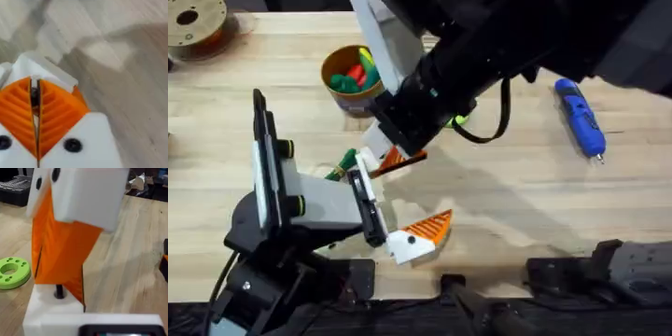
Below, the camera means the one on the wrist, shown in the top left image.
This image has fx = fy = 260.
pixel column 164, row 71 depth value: 37.0 centimeters
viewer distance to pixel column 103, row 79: 38.4 centimeters
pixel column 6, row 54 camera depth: 40.0 centimeters
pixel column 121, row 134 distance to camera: 39.6 centimeters
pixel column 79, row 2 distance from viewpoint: 36.8 centimeters
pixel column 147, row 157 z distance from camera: 39.7 centimeters
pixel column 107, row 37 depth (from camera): 37.2 centimeters
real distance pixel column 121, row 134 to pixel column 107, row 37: 14.1 centimeters
